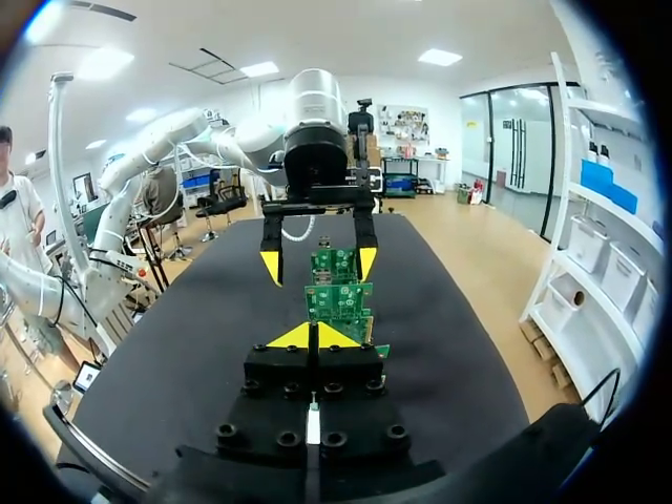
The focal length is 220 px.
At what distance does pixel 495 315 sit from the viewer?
1132 mm

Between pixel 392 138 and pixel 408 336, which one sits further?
pixel 392 138

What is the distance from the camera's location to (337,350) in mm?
82

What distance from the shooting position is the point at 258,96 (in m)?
3.659

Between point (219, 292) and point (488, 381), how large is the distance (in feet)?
1.741

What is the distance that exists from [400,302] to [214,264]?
1.595 feet

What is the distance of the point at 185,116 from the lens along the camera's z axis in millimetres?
513

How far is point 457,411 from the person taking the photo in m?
0.176

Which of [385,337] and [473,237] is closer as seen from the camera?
[385,337]

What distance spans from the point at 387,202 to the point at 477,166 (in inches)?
88.90

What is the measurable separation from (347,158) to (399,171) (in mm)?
4357

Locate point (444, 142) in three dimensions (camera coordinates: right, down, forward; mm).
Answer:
(2571, -2166, 3798)

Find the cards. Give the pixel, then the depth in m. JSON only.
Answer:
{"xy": [338, 289], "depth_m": 0.208}

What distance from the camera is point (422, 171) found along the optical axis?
13.433 feet

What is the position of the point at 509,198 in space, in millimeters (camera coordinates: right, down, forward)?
(3339, -822, 2843)

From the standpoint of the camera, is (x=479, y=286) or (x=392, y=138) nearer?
(x=479, y=286)

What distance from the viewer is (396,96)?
3.471 meters

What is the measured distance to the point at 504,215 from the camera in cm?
278.5
